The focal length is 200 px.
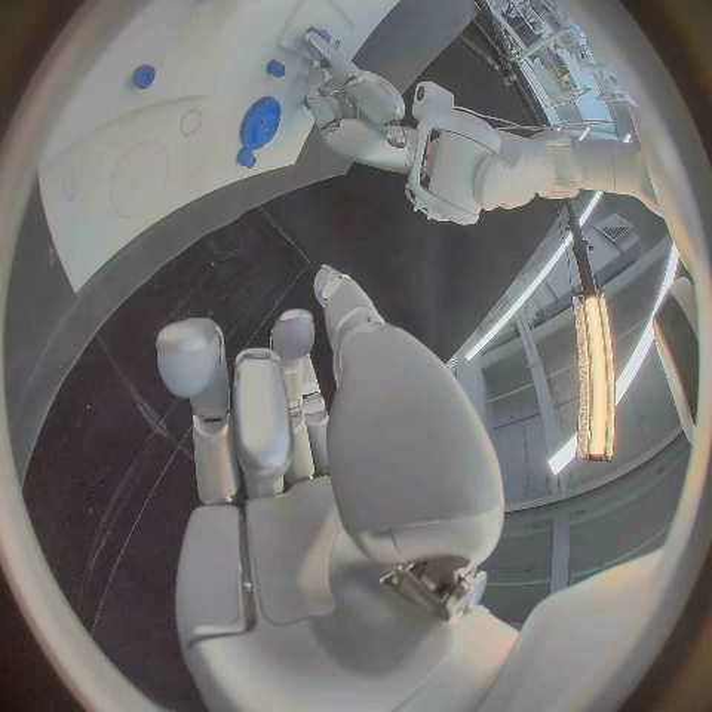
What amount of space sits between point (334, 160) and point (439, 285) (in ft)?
2.62

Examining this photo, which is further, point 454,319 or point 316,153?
point 454,319

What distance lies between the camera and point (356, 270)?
101.5 cm

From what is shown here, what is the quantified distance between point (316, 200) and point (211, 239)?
1.602ft

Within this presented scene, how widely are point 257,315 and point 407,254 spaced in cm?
76.5

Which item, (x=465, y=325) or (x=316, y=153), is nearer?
(x=316, y=153)

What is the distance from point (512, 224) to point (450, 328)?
2.133 ft

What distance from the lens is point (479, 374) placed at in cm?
234.2

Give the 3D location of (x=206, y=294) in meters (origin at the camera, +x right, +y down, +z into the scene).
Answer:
(-0.558, -0.190, 0.650)

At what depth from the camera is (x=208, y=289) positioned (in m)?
0.65

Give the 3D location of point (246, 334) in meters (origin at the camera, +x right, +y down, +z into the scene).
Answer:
(-0.412, -0.066, 0.739)

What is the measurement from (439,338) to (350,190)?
0.89m

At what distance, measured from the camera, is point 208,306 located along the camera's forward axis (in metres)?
0.65

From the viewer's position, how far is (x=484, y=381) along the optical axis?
2407 mm

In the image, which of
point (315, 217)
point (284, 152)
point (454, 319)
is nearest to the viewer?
point (284, 152)

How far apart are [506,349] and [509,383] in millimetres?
395

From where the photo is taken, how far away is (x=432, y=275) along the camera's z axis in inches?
40.01

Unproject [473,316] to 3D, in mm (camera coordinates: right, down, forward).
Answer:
(796, -197, 1128)

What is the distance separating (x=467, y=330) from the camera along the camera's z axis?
1.18 meters

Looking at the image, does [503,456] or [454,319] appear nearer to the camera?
[454,319]

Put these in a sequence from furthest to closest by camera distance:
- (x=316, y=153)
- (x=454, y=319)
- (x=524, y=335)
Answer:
(x=524, y=335), (x=454, y=319), (x=316, y=153)

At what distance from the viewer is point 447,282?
40.57 inches

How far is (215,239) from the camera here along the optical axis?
66.2cm
